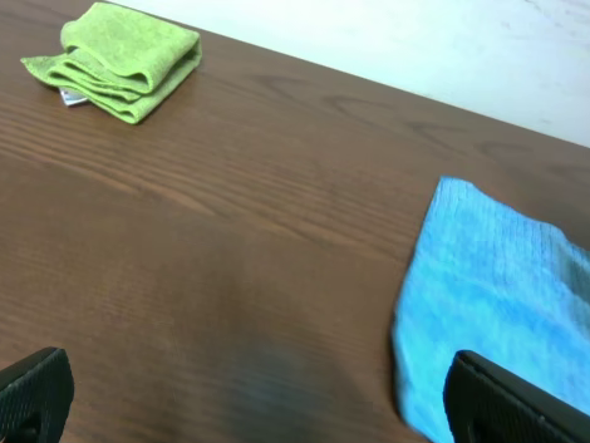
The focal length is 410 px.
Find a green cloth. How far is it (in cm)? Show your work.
Position in the image: (131, 57)
Opposite edges: (62, 30), (177, 84)
Size in the image = √((177 - 62)² + (84 - 30)²) = 127 px
Physical size ≈ 12.4 cm
Distance from the camera = focal length × physical size / size in the image = 410 × 12.4 / 127 = 40.0 cm
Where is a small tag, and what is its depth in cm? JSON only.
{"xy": [72, 98], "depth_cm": 36.6}
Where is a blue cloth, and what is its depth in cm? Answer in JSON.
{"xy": [512, 296], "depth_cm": 33.4}
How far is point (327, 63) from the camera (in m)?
0.585
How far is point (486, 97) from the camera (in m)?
0.584
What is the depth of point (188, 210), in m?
0.315
